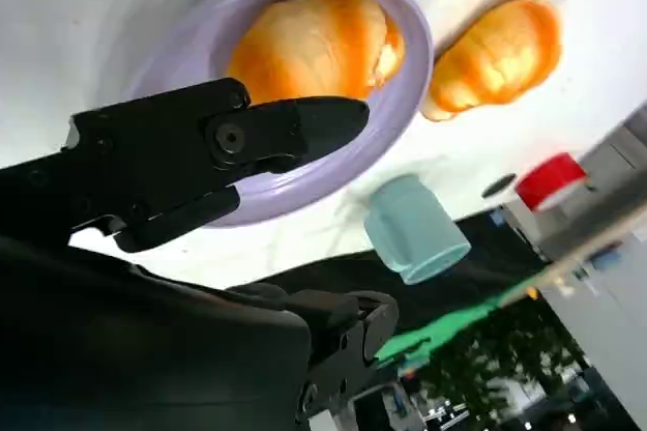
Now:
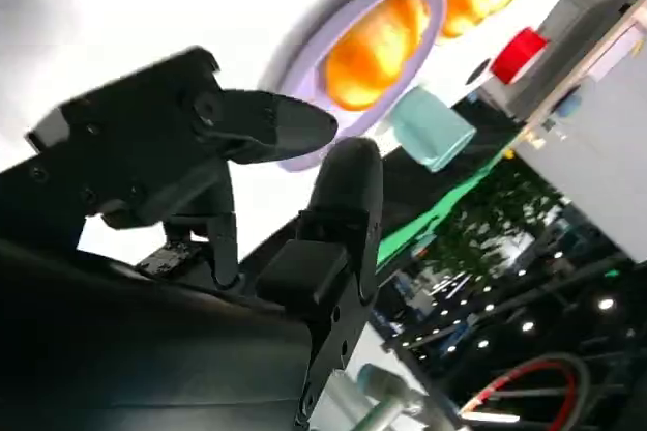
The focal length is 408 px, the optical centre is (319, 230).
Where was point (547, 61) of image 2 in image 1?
[590, 209]
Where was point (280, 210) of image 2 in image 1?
[200, 276]
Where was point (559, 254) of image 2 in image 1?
[572, 418]
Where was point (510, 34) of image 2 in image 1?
[544, 156]
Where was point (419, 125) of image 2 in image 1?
[399, 220]
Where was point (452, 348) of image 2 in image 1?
out of view
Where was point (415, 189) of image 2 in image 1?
[408, 300]
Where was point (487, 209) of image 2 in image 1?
[501, 345]
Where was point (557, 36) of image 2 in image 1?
[604, 188]
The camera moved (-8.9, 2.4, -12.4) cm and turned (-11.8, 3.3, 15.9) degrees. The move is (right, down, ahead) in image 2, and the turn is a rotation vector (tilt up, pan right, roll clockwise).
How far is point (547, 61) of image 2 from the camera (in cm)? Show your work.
Same point in image 1: (590, 209)
Lens distortion: small
Corrected for the turn = (590, 209) rotated by (11.8, -3.3, -15.9) degrees = (542, 53)
Disparity in y = 53 - 61 = -8 px, too small to triangulate
Estimated depth: about 196.2 cm
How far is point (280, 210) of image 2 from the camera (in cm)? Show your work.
Same point in image 1: (200, 276)
Lens distortion: small
Corrected for the turn = (200, 276) rotated by (11.8, -3.3, -15.9) degrees = (181, 227)
Disparity in x = 181 - 280 = -99 px
Pixels from centre = 181 - 319 = -138 px
Depth = (focal length * move right - pixels from centre * move ahead) / disparity = (408 * (-8.9) - (-138) * (-12.4)) / (-99) = (-3631.2 - 1711.2) / (-99) = -5342.4 / (-99) = 54.0 cm
